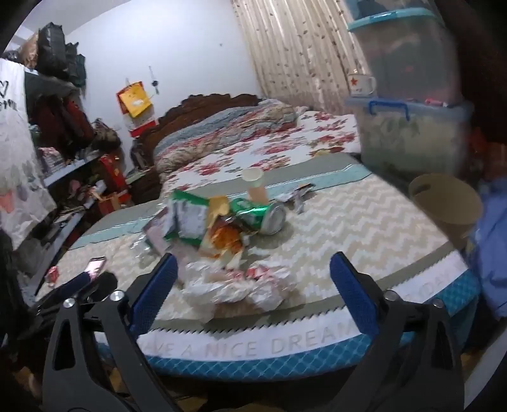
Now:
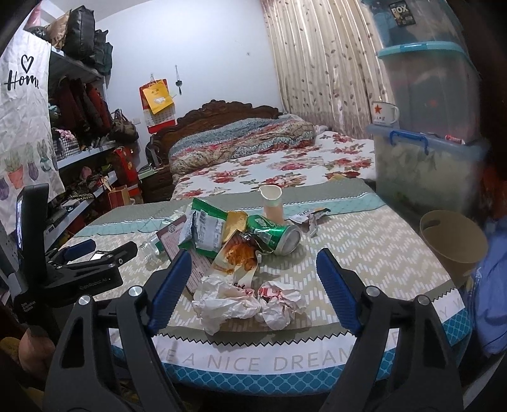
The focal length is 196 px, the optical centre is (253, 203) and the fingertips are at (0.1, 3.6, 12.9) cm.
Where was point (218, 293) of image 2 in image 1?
[204, 278]
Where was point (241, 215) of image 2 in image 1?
[223, 199]
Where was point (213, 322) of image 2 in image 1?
[203, 308]
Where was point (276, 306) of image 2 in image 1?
[265, 285]
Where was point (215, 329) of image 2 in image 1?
[207, 316]
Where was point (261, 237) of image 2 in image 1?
[245, 219]
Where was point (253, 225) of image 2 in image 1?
[235, 208]
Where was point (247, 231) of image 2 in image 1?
[230, 214]
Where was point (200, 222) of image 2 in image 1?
[182, 211]
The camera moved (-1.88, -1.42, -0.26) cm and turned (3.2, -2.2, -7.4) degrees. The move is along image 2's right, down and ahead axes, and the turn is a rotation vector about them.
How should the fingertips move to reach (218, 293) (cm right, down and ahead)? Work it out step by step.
Match in image 1: (204, 278)
Lens distortion: too large to triangulate
Depth by eye: about 20.7 cm
Right of the camera: about -4.0 cm
Down from the camera: about 10.3 cm
Offset = (right, down, depth) - fingertips = (-4.0, 10.3, 20.7) - (0.1, 3.6, 12.9) = (-4.1, 6.7, 7.8) cm
Would the fingertips close on that exact spot? no
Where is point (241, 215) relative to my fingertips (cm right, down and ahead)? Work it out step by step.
Match in image 1: (223, 199)
Lens distortion: too large to triangulate
Depth by eye: about 34.2 cm
Right of the camera = (x - centre x) * depth / focal length = (241 - 253) * 34.2 / 196 = -2.1 cm
Down from the camera = (y - centre y) * depth / focal length = (215 - 203) * 34.2 / 196 = 2.1 cm
Offset = (right, down, depth) - fingertips = (-2.1, 2.1, 34.2) - (0.1, 3.6, 12.9) = (-2.2, -1.5, 21.3) cm
Would the fingertips close on that exact spot? no
